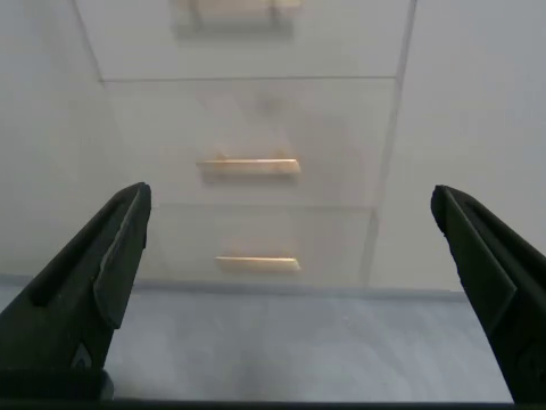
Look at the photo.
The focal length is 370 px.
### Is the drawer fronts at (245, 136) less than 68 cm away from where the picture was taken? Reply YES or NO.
YES

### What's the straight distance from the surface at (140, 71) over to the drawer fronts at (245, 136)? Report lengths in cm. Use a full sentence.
The distance from the surface at (140, 71) to the drawer fronts at (245, 136) is 15.9 cm.

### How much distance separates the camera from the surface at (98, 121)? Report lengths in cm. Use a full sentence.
The distance between the camera and the surface at (98, 121) comes out to 53.4 cm.

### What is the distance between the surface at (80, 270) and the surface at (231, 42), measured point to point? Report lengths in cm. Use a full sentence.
The distance of the surface at (80, 270) from the surface at (231, 42) is about 40.4 cm.

